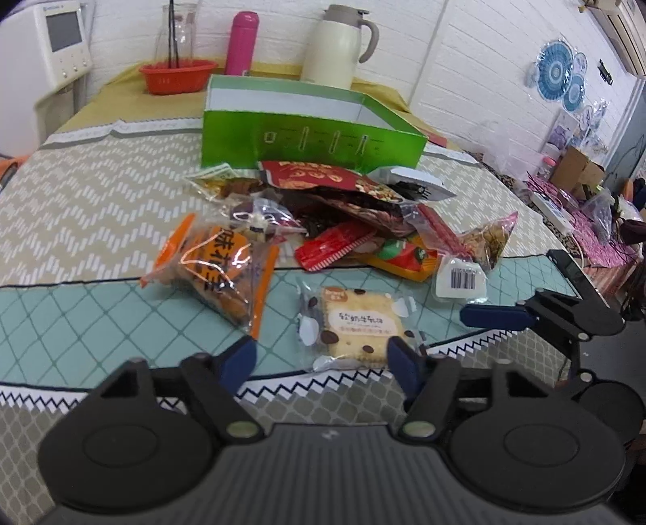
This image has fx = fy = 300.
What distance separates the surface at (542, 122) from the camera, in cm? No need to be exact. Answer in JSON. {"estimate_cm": 100}
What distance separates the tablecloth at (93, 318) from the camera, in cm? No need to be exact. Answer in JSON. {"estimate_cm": 16}
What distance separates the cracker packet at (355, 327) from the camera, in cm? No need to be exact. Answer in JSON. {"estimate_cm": 20}
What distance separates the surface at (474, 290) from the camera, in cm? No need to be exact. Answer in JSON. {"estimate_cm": 24}
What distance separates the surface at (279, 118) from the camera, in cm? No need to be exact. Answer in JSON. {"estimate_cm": 29}
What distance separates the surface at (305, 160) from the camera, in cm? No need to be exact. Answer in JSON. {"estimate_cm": 34}
